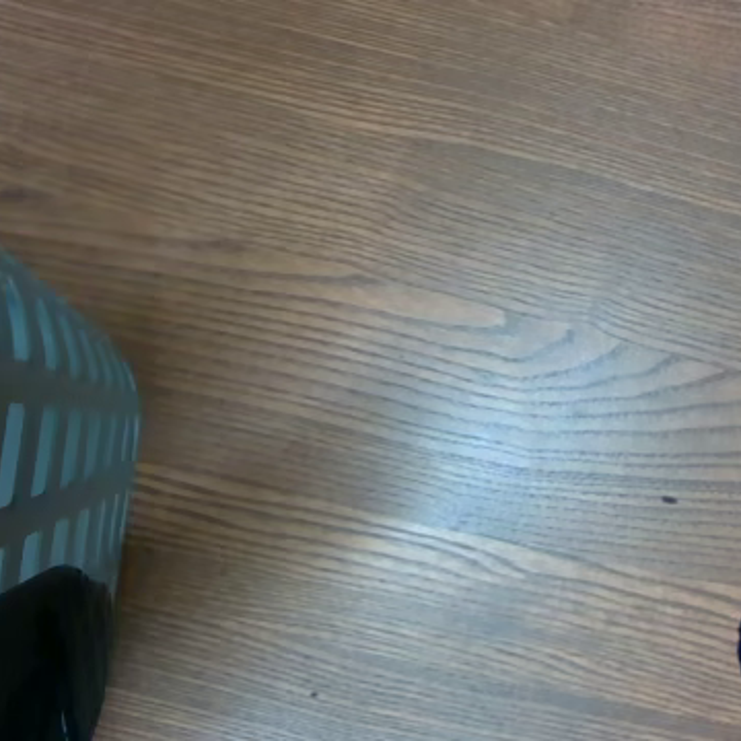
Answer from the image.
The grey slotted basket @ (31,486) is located 0.147 m from the end effector's fingertips.
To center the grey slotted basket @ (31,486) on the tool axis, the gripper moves 0.111 m to the left and 0.041 m down.
